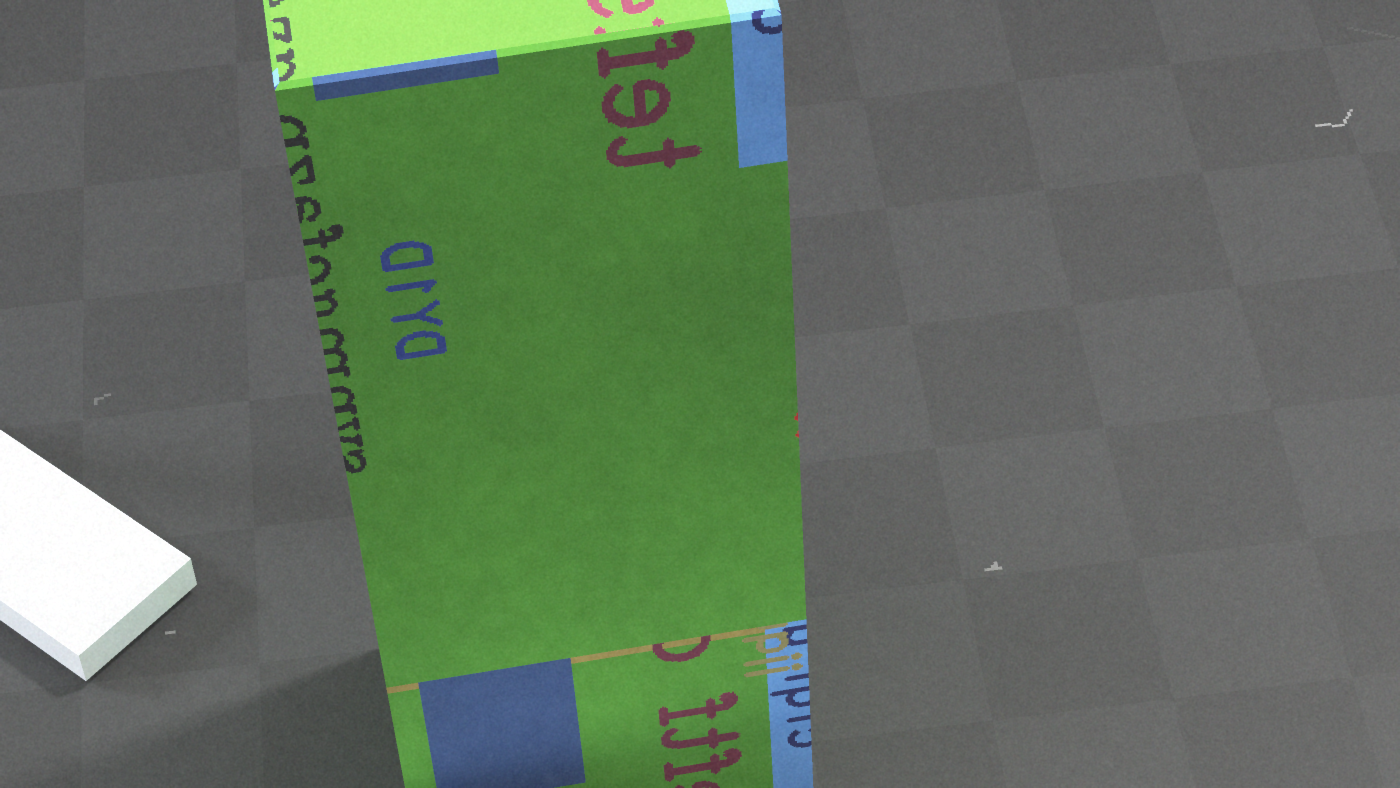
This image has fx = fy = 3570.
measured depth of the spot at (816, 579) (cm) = 69.5
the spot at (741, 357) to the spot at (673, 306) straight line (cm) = 1.7
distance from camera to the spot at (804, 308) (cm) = 74.4
